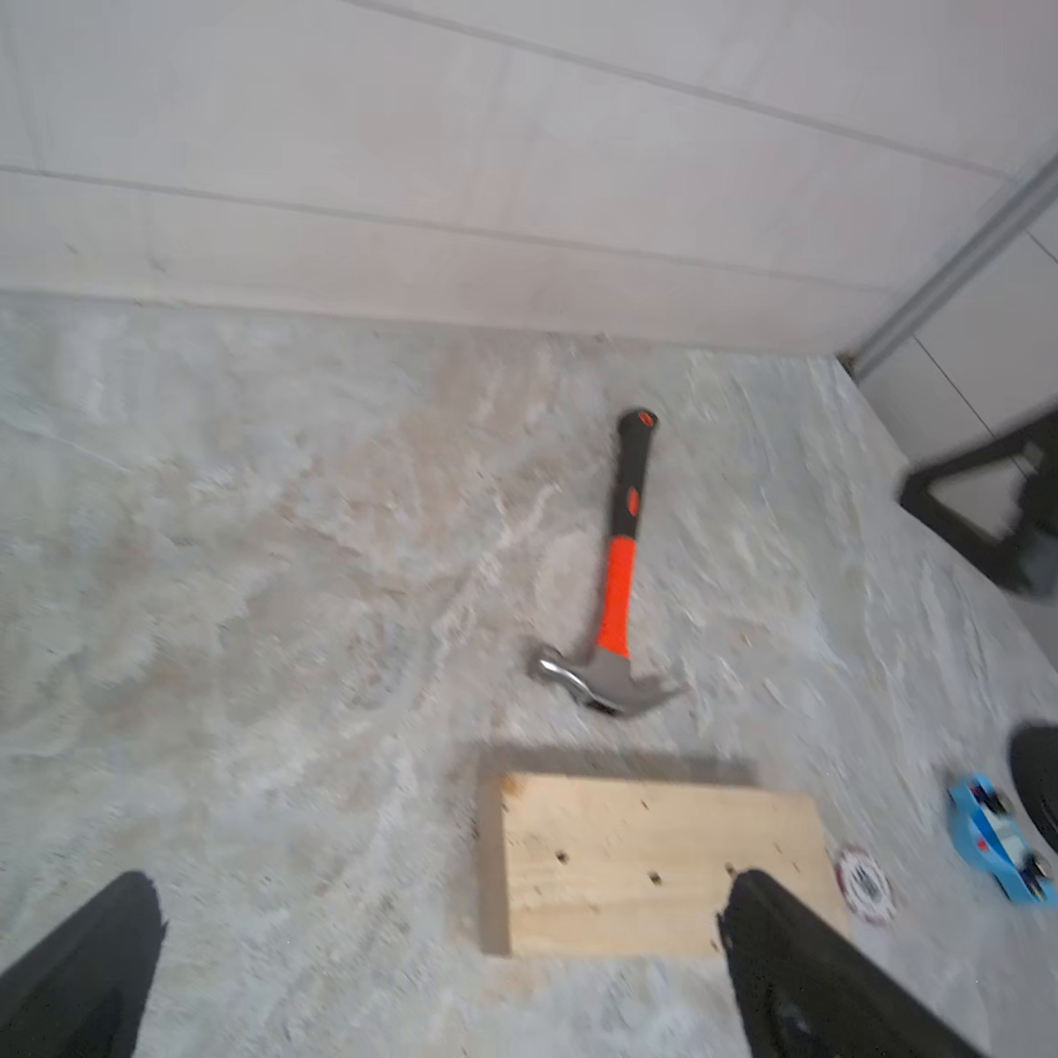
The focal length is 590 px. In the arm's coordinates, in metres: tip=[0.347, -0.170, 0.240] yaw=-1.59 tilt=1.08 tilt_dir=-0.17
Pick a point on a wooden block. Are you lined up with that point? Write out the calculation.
Wooden block: pixel (613, 861)
Where the gripper would land, going straight down: (310, 950)
Error right in the image ≈ 0.141 m
Error up in the image ≈ 0.035 m
Image right, in the arm's axes = (cos(yaw), sin(yaw)) = (cos(-1.59), sin(-1.59)) = (-0.019, -1.000)
Image up, in the arm's axes = (-sin(yaw), cos(yaw)) = (1.000, -0.019)
Move = error right · image right + error up · image up = 0.141 · (-0.019, -1.000) + 0.035 · (1.000, -0.019) = (0.032, -0.142) m
Goal = tip + move = (0.347, -0.170) + (0.032, -0.142) = (0.379, -0.312) m
Length of the move = √(0.032² + (-0.142)²) = 0.146 m
Lined up (within 0.02 m)? 0.146 ≥ 0.02, so no
